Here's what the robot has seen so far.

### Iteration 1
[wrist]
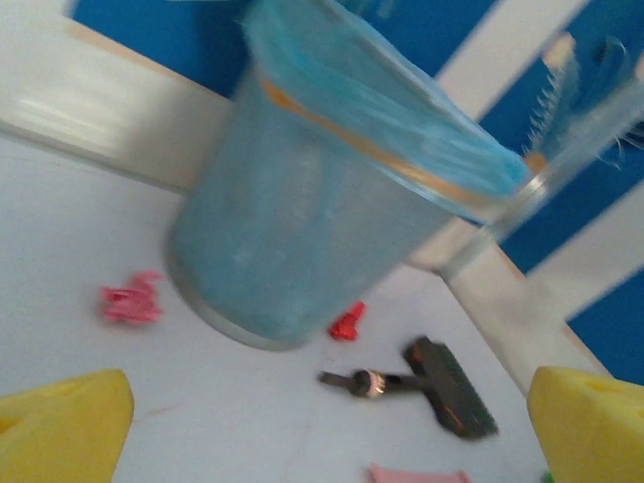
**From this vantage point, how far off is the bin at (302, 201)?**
It's about 294 mm away.


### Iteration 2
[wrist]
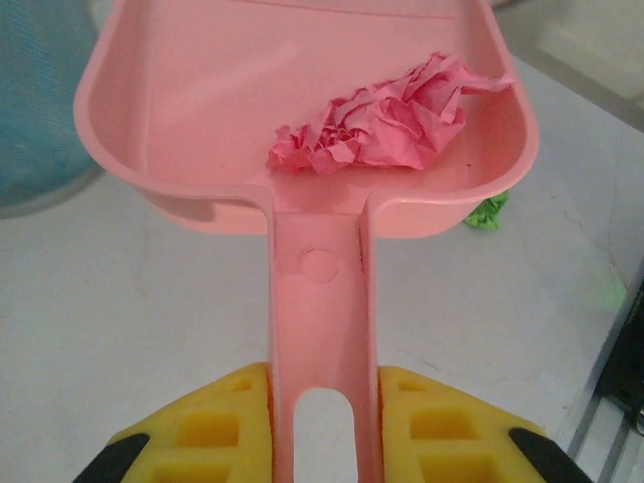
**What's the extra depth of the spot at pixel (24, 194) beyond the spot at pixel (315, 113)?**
Approximately 197 mm.

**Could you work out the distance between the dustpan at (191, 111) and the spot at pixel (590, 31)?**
Just about 606 mm.

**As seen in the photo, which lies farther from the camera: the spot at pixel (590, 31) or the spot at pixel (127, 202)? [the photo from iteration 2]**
That's the spot at pixel (590, 31).

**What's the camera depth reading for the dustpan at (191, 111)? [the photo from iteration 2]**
The camera is 143 mm from the dustpan at (191, 111).


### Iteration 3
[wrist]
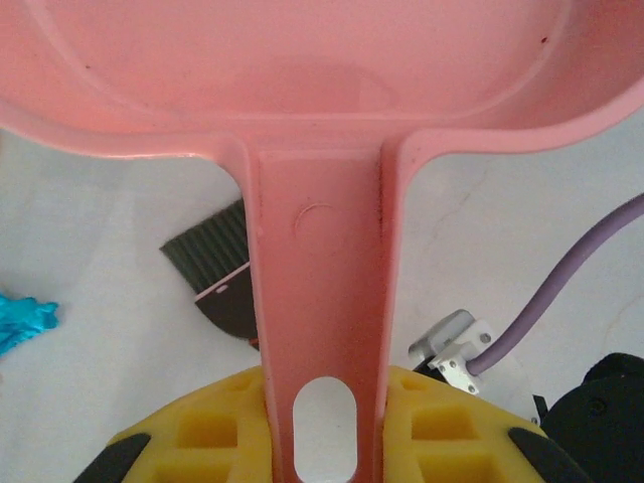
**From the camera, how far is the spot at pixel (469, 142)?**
The depth is 62 mm.

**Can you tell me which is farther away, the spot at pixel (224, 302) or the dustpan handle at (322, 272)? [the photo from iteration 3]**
It would be the spot at pixel (224, 302).


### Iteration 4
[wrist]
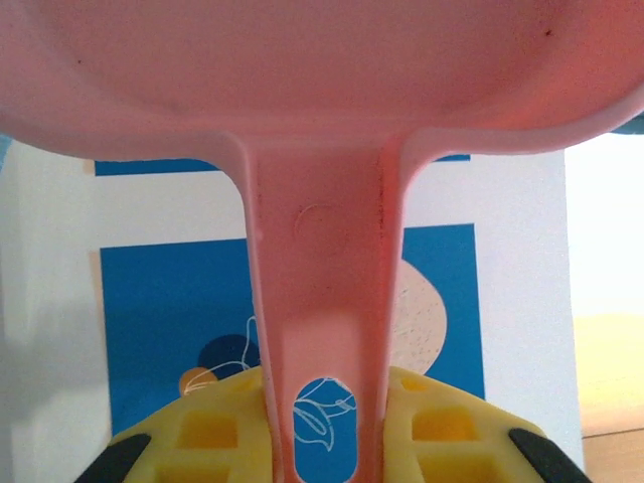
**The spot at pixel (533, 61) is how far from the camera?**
The spot at pixel (533, 61) sits about 91 mm away.


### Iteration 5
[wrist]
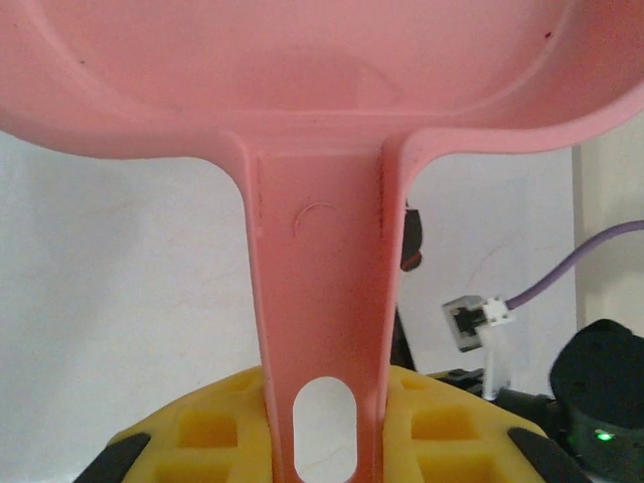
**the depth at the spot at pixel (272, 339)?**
The camera is 70 mm from the spot at pixel (272, 339).

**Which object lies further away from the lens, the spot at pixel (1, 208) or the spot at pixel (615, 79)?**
My answer is the spot at pixel (1, 208).

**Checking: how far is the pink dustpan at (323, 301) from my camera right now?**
Roughly 71 mm from the viewpoint.

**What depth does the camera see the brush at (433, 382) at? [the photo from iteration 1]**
Roughly 509 mm from the viewpoint.

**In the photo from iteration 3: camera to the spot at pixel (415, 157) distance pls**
Maybe 62 mm.

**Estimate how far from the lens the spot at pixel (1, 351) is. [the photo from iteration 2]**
314 mm, roughly.

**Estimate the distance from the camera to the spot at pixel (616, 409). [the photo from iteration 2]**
Looks like 346 mm.

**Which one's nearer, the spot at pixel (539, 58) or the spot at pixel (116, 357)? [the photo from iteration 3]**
That would be the spot at pixel (539, 58).

